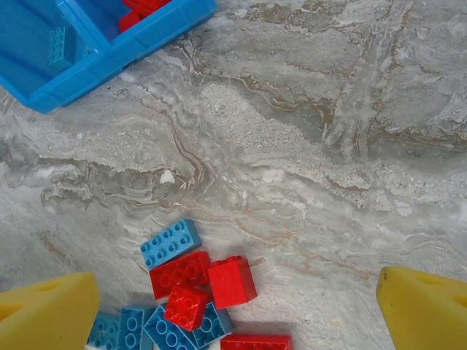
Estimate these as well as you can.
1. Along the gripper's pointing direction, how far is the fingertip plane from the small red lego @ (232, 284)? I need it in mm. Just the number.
124
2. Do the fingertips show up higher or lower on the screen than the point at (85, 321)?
higher
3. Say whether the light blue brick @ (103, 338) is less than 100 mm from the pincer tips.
no
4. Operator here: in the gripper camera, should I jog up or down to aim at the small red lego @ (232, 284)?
down
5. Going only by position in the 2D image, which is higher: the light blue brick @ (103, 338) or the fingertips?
the fingertips
